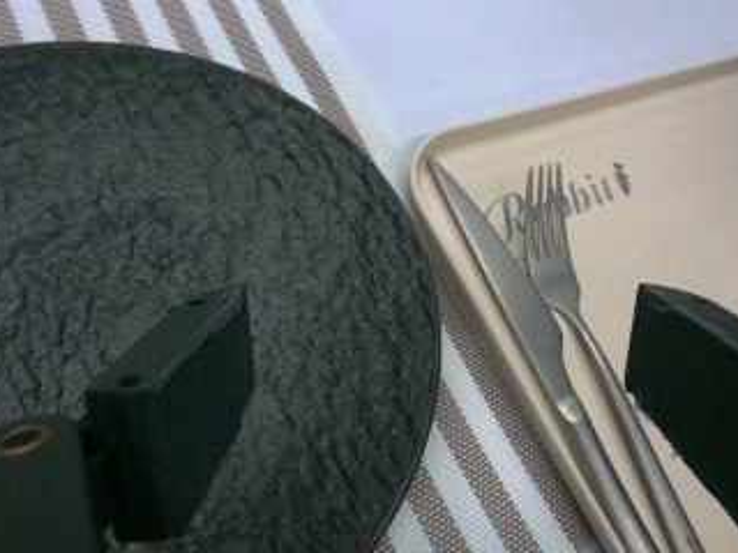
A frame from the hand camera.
the fork located at x=559, y=270 depth value ... 22.2 cm
closest to lens, the spot at pixel x=563, y=342 or the spot at pixel x=167, y=471 ... the spot at pixel x=167, y=471
the knife located at x=506, y=286 z distance from camera ... 20.9 cm
sensor-to-plate located at x=121, y=208 distance ... 18.1 cm
range the plate located at x=121, y=208 to the knife located at x=506, y=286 ... 15.0 cm
